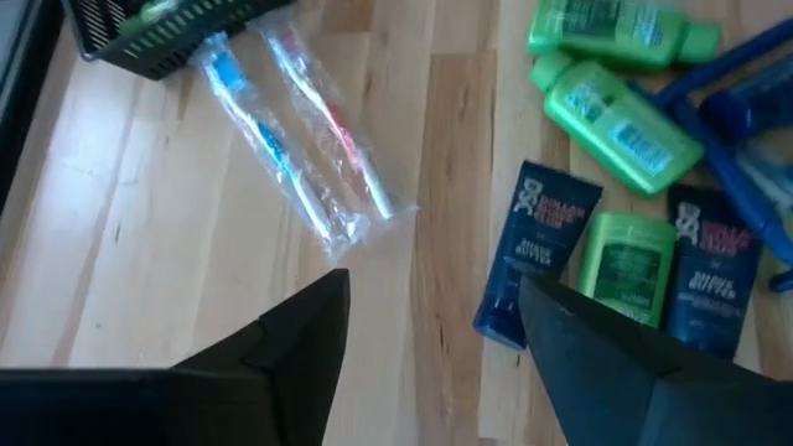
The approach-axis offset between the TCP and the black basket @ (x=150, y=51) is 0.20 meters.
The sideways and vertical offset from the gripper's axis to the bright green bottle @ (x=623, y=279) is 0.10 meters right and 0.03 meters down.
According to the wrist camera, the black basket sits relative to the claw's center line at 0.08 meters up.
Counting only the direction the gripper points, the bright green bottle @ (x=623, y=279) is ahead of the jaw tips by 0.07 meters.
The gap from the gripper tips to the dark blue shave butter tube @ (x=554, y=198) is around 0.14 meters.
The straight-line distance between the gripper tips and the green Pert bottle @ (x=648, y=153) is 0.16 meters.
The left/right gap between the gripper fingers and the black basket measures 0.18 meters left.
